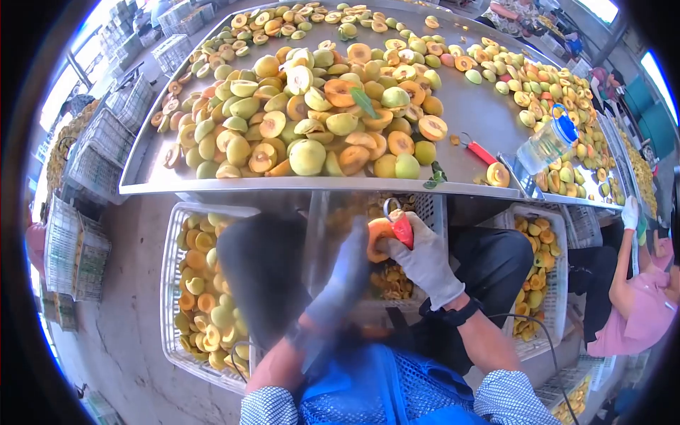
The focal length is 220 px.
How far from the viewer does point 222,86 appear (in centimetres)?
33.8

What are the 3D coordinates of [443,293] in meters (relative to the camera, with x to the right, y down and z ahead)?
(0.123, 0.110, 0.283)

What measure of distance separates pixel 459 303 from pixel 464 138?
16.48 inches

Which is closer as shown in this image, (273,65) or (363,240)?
(363,240)

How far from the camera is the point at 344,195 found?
80.0 cm

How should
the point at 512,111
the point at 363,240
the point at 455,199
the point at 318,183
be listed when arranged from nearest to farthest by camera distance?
1. the point at 363,240
2. the point at 318,183
3. the point at 512,111
4. the point at 455,199

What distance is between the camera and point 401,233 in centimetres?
29.7

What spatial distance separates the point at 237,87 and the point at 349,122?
249mm

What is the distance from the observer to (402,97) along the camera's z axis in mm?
393

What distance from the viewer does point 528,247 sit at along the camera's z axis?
0.331m

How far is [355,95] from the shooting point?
0.355 m

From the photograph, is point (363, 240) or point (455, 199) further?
point (455, 199)

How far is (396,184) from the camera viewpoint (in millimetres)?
374

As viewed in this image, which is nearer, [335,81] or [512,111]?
[335,81]

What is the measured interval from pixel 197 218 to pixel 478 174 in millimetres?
810

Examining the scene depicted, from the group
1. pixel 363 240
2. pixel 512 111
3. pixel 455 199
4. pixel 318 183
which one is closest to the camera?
pixel 363 240

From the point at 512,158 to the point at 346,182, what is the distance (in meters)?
0.457

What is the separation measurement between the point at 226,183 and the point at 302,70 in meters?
0.263

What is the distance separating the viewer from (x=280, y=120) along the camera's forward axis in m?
0.367

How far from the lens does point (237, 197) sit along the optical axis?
542mm

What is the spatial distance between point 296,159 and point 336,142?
10.3cm

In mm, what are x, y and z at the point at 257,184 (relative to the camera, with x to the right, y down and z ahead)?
(-182, -59, 363)

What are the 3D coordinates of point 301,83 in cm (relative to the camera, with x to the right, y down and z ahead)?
(-10.8, -25.5, 35.1)
